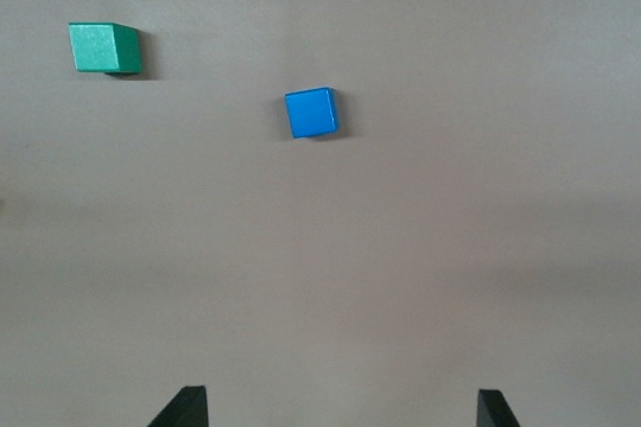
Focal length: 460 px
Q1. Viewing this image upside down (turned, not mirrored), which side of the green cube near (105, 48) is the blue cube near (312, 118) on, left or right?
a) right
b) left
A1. b)

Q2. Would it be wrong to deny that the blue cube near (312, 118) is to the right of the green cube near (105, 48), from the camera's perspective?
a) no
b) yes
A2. b)

